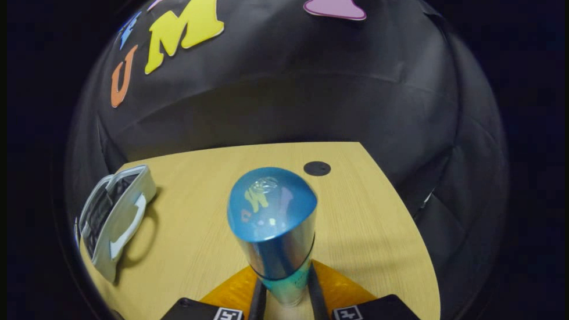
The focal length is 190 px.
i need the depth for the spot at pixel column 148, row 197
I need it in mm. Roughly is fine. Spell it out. three hundred forty-seven millimetres
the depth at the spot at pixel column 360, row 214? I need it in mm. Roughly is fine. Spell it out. two hundred eighty-one millimetres
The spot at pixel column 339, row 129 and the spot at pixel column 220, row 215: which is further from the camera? the spot at pixel column 339, row 129
